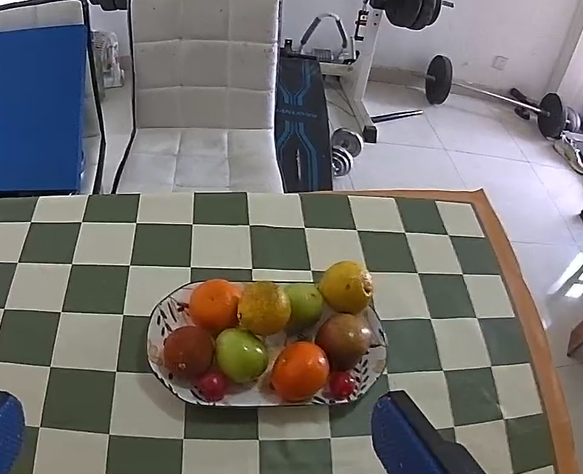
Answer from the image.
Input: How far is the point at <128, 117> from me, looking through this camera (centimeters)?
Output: 194.2 centimeters
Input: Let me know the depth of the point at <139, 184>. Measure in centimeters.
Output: 105.3 centimeters
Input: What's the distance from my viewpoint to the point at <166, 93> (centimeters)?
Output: 115.4 centimeters
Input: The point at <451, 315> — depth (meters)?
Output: 0.588 meters
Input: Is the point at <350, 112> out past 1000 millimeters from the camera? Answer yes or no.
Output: yes
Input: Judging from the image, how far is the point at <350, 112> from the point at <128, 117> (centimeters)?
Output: 109.3 centimeters
